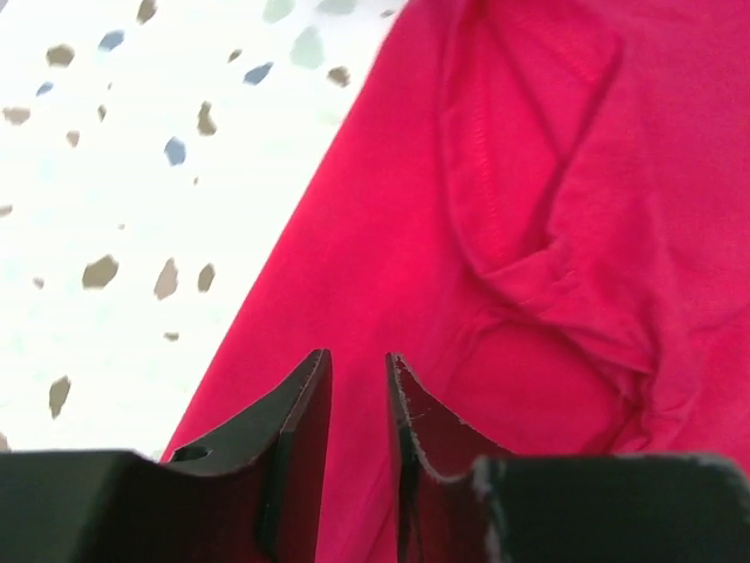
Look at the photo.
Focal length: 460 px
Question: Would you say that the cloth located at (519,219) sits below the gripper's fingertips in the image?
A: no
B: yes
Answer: A

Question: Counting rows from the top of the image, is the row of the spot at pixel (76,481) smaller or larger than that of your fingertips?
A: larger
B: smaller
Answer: A

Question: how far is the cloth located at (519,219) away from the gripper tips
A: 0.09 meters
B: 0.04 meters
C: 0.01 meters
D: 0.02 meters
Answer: A

